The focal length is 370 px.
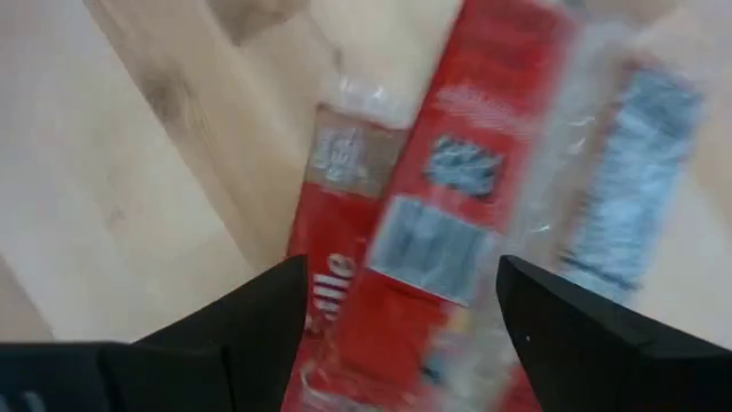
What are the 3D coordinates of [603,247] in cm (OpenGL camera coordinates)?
(8.0, -1.4, -12.5)

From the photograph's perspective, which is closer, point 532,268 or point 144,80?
point 532,268

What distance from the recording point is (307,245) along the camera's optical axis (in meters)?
0.132

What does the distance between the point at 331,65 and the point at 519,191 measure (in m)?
0.088

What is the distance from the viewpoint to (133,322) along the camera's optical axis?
0.150 m

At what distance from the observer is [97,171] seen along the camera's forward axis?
0.497 ft

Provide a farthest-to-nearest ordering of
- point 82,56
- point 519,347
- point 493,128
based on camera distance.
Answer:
point 82,56 > point 493,128 > point 519,347

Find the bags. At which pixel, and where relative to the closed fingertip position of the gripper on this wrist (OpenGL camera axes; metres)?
[440,218], offset (0.013, 0.015, -0.010)

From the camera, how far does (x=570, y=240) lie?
12.4 centimetres

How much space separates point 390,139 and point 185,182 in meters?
0.085

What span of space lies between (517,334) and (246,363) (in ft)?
0.218

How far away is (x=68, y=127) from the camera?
0.152 metres

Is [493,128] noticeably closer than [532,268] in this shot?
No

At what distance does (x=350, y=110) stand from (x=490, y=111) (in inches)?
2.15

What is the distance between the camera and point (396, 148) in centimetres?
14.2

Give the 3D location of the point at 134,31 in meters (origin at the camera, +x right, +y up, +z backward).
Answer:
(-0.097, 0.073, -0.153)

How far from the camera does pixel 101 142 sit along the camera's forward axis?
0.498ft

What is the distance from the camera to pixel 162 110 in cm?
15.1
